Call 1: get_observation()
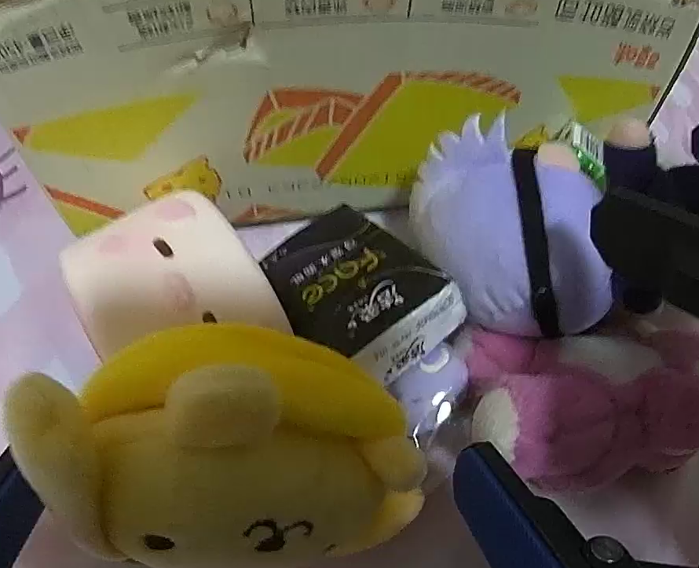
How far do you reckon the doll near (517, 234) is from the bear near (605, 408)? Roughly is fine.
~54 millimeters.
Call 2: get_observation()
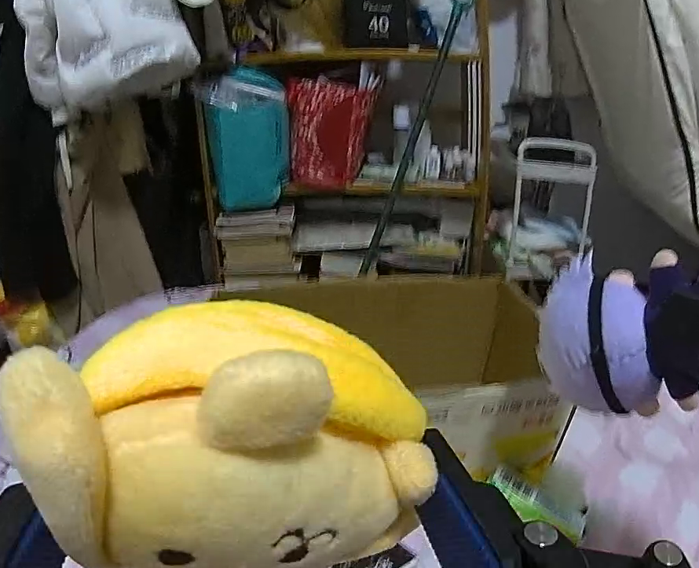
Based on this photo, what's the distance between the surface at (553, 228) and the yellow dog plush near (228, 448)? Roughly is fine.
~1142 millimeters.
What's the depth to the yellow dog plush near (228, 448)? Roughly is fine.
~67 millimeters.
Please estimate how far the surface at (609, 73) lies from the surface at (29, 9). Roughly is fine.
~1231 millimeters.
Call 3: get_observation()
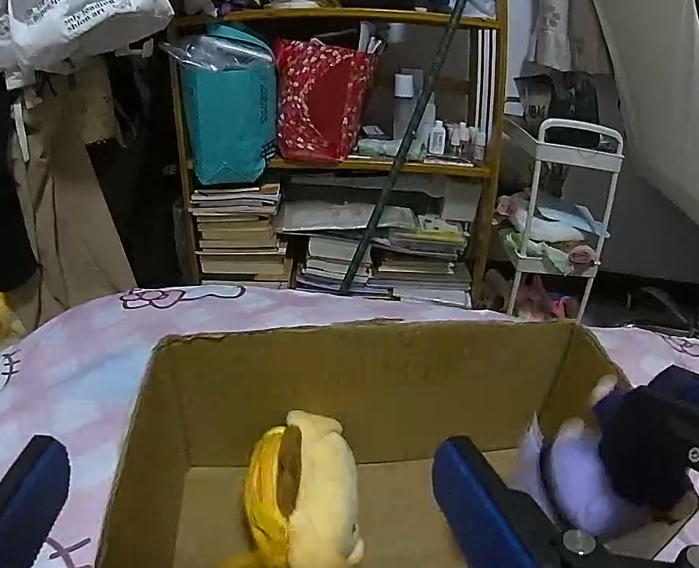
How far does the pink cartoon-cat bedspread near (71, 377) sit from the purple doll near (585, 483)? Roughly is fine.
~397 millimeters.
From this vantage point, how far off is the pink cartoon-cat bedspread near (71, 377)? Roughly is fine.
~370 millimeters.
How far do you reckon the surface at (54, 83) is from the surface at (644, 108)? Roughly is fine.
~1213 millimeters.
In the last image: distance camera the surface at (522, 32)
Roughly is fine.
~1076 millimeters.
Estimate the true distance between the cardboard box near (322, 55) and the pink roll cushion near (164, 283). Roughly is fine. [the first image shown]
~75 millimeters.
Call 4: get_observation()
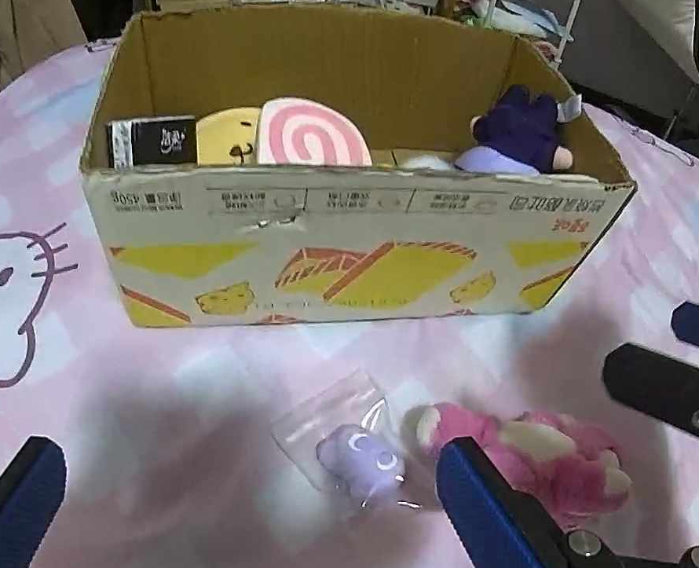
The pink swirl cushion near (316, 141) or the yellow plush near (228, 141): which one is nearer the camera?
The pink swirl cushion.
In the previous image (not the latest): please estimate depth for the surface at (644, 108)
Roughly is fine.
~855 millimeters.
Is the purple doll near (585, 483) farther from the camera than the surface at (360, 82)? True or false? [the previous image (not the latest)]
False.
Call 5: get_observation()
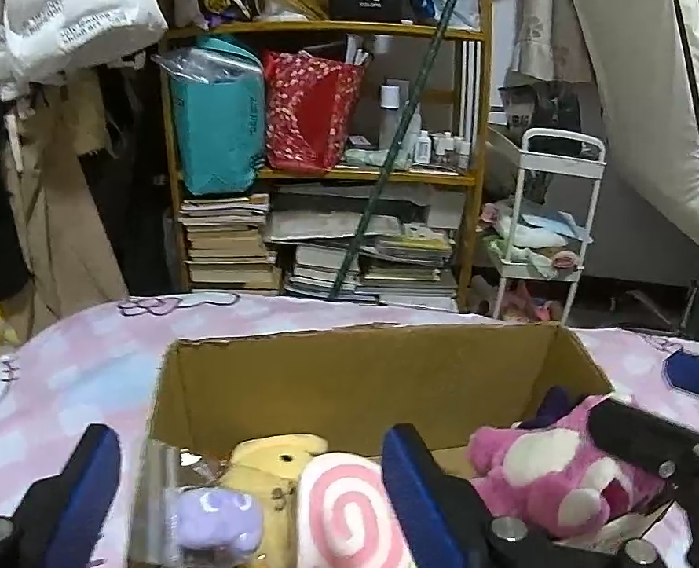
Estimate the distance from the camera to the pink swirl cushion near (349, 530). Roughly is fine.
~186 millimeters.
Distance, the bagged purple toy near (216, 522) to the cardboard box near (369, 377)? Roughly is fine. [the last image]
~136 millimeters.
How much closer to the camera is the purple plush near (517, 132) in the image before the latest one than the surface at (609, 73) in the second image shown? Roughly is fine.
678 millimeters.
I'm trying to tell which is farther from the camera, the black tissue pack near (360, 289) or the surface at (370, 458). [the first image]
The black tissue pack near (360, 289).
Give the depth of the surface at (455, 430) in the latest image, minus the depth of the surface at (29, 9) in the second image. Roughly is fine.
-352 millimeters.
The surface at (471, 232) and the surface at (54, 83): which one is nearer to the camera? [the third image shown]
The surface at (54, 83).
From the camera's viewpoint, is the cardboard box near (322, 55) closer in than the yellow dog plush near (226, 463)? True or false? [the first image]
False.
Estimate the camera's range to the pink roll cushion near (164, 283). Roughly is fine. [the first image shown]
~121 millimeters.
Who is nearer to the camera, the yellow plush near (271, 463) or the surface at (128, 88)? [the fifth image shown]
The yellow plush near (271, 463).
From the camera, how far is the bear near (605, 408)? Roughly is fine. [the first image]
~120 millimeters.
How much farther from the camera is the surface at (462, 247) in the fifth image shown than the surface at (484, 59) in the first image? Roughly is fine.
1007 millimeters.
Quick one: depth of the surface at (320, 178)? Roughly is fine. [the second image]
~1122 millimeters.
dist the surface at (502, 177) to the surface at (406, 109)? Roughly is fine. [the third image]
~266 millimeters.
